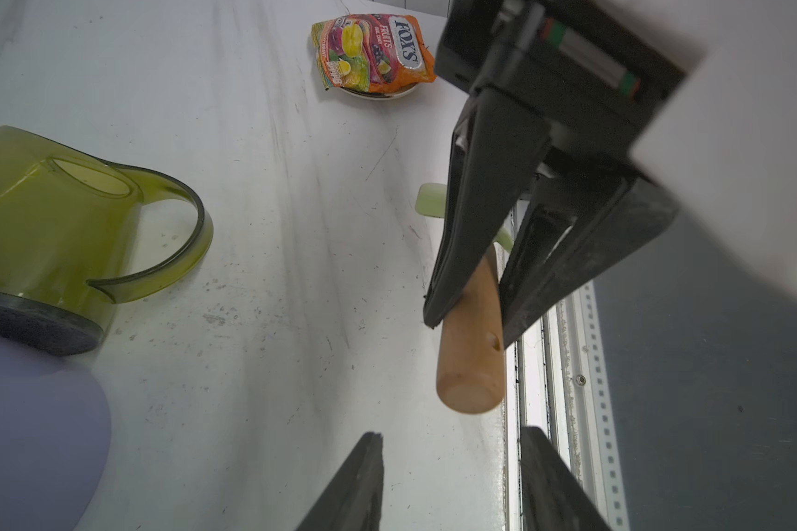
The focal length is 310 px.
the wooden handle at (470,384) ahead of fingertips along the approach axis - 1.3cm
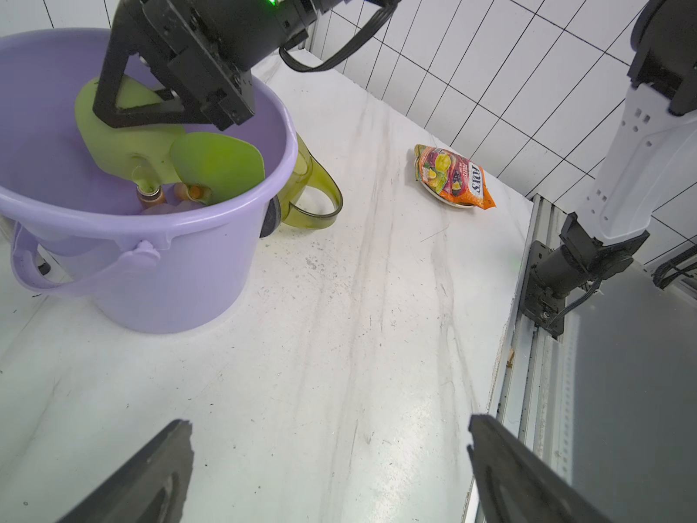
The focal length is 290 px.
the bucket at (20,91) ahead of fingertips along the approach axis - 15.4cm
